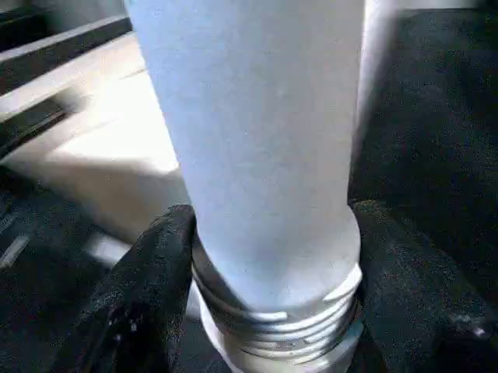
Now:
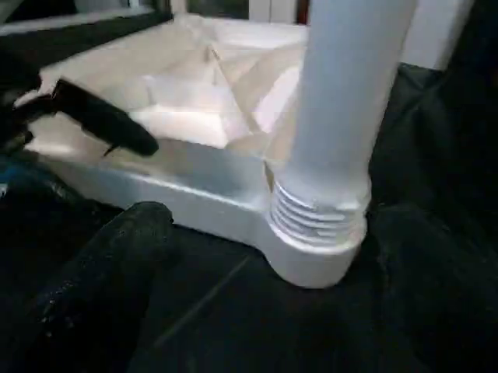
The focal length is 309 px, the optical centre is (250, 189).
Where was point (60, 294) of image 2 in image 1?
on the gripper
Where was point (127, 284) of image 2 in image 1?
on the gripper
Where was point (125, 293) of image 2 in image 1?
on the gripper
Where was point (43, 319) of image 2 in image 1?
on the gripper
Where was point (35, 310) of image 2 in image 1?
on the gripper
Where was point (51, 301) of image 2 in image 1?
on the gripper
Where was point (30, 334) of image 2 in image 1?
on the gripper
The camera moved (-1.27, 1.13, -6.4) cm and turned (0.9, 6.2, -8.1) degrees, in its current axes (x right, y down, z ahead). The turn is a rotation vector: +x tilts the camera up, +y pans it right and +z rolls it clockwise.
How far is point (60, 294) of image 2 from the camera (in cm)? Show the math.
In image 1: it moves with the camera, so can't triangulate
Depth by eye ≈ 6.0 cm
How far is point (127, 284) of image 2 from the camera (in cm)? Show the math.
In image 1: it moves with the camera, so can't triangulate
Depth by eye ≈ 7.5 cm
